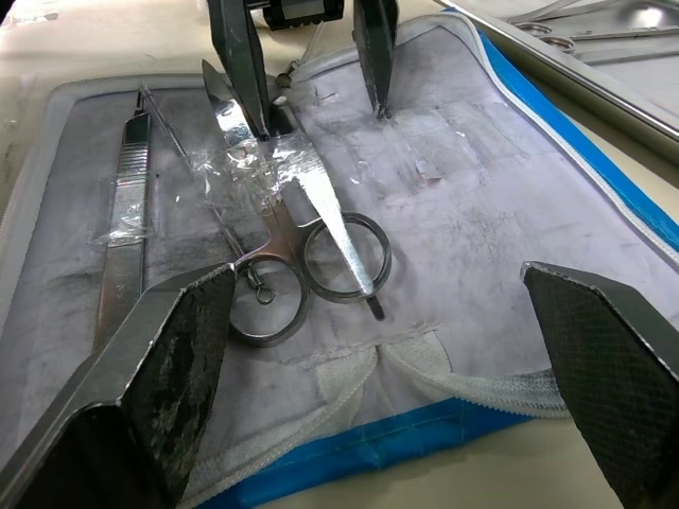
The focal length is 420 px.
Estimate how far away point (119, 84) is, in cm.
16.0
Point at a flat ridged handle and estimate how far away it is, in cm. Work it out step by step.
Position in the image: (125, 227)
Endpoints: (110, 221), (146, 226)
Apparent size = sqrt((146 - 110)^2 + (226 - 221)^2) = 36 px
Actual size ≈ 1.0 cm
Distance = focal length * actual size / apparent size = 420 * 1.0 / 36 = 11.7 cm
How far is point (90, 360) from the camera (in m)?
0.063
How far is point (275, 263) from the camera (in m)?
0.108
